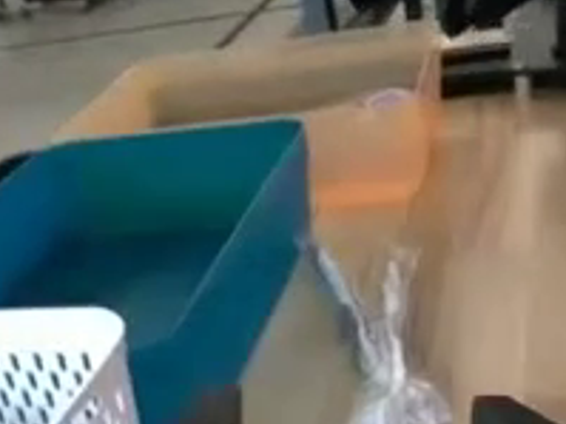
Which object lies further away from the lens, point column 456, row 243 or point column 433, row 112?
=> Point column 433, row 112
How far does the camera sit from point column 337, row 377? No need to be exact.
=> 0.43 m
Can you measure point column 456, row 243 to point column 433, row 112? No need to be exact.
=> 0.16 m
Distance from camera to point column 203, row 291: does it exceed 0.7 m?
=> No
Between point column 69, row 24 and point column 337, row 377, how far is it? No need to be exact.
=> 5.33 m
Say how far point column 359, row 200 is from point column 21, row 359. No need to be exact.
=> 0.29 m
